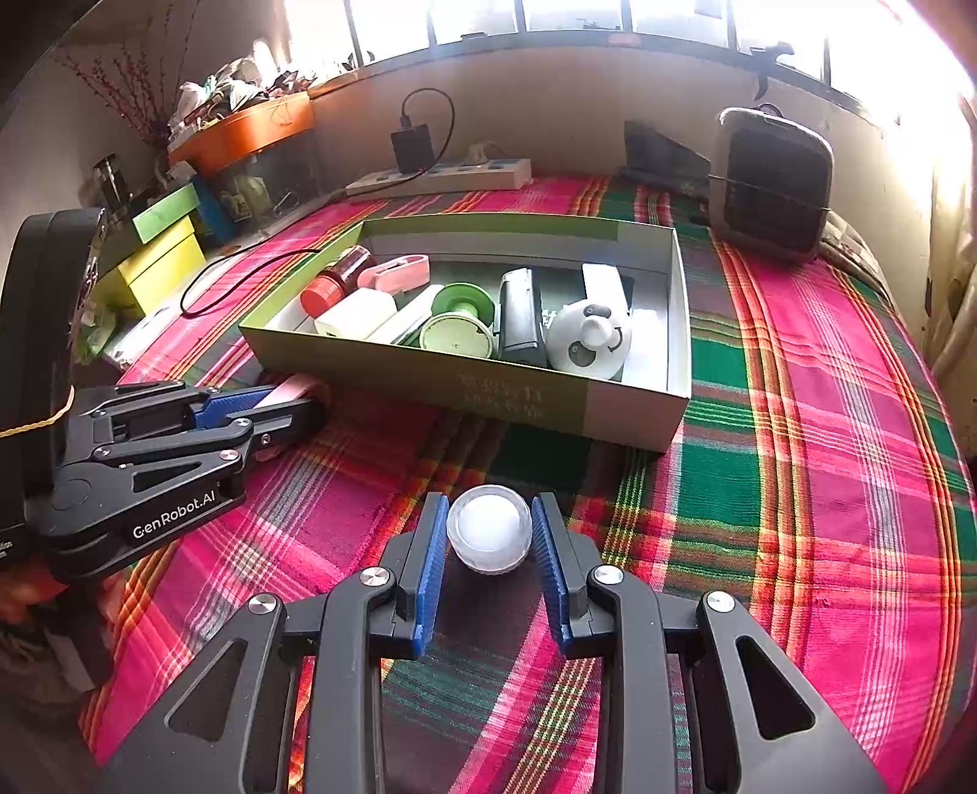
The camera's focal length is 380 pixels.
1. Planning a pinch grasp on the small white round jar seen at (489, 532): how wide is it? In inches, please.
1.1 inches
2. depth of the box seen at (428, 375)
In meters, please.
0.156 meters
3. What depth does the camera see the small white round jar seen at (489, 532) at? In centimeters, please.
11.1 centimeters
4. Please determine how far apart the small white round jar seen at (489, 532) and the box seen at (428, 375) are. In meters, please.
0.074 meters
